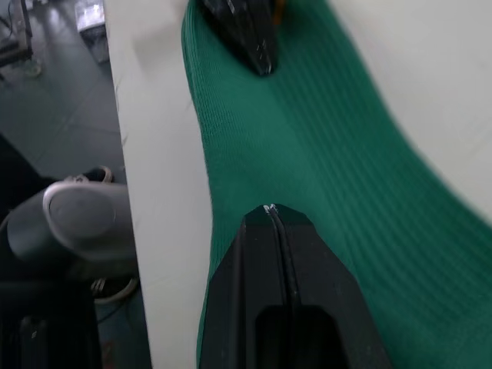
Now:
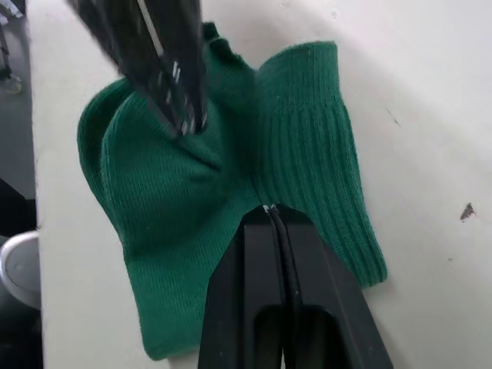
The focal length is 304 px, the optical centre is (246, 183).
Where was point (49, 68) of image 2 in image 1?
[116, 18]
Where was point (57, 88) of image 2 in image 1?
[124, 35]
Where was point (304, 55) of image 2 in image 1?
moved
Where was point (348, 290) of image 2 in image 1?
on the gripper
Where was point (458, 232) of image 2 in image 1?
out of view
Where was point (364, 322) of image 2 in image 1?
on the gripper
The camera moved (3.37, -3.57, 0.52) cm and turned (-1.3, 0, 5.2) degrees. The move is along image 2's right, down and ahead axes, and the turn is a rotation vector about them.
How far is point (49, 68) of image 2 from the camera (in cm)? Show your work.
Match in image 1: (116, 18)
Lens distortion: small
Without the rotation = (116, 18) rotated by (1.3, 0, -5.2) degrees = (99, 22)
Shift in x = 99 - 49 = 50 px
Pixels from centre = 99 - 246 = -147 px
Depth = (focal length · move right - pixels from centre · move ahead) / shift = (304 · 3.37 - (-147) · 0.52) / 50 = (1024.48 - (-76.44)) / 50 = 1100.92 / 50 = 22.0 cm
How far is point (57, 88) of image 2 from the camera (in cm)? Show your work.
Match in image 1: (124, 35)
Lens distortion: small
Without the rotation = (124, 35) rotated by (1.3, 0, -5.2) degrees = (109, 38)
Shift in x = 109 - 57 = 52 px
Pixels from centre = 109 - 246 = -137 px
Depth = (focal length · move right - pixels from centre · move ahead) / shift = (304 · 3.37 - (-137) · 0.52) / 52 = (1024.48 - (-71.24)) / 52 = 1095.72 / 52 = 21.1 cm
